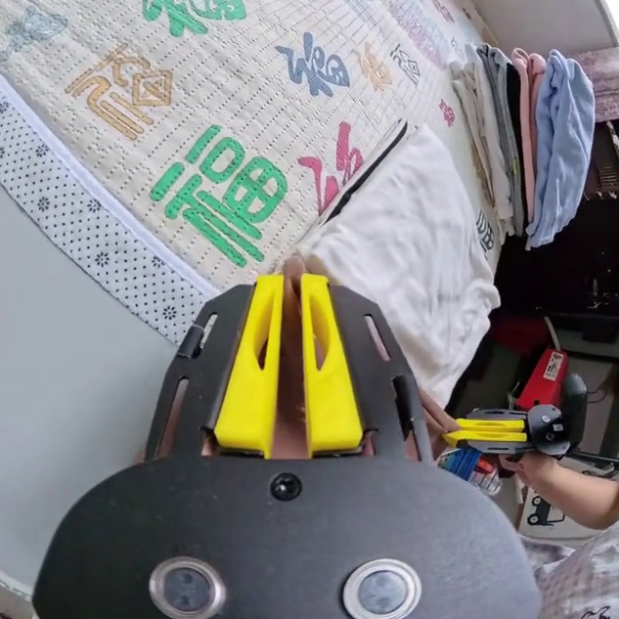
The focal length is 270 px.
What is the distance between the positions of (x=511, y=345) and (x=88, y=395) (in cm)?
118.3

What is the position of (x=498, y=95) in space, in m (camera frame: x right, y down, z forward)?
(0.326, -0.339, 0.300)

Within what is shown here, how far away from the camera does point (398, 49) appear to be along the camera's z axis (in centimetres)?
24.9

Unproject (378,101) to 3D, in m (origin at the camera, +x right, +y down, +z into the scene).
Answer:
(0.080, -0.222, 0.236)

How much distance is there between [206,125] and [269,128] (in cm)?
5.0

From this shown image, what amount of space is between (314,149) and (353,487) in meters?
0.230

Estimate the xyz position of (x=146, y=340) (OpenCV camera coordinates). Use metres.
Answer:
(-0.106, 0.023, 0.160)

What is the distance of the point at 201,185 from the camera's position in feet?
0.541

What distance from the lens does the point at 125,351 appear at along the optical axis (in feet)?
0.502

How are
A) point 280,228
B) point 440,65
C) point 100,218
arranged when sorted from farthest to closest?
point 440,65
point 280,228
point 100,218

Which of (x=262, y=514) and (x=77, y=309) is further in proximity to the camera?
(x=77, y=309)

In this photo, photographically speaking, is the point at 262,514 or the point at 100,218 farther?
the point at 100,218

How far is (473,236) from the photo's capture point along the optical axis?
1.046 ft

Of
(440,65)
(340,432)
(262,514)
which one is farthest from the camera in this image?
(440,65)

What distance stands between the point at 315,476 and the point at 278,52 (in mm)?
283

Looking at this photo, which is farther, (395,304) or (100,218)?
(395,304)

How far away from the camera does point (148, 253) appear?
153 mm

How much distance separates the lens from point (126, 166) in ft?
0.441

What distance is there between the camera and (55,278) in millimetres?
122

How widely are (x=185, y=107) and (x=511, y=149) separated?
1.630ft

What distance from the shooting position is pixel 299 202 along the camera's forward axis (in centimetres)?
20.8

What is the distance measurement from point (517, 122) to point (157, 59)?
51.5 cm

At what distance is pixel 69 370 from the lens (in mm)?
133
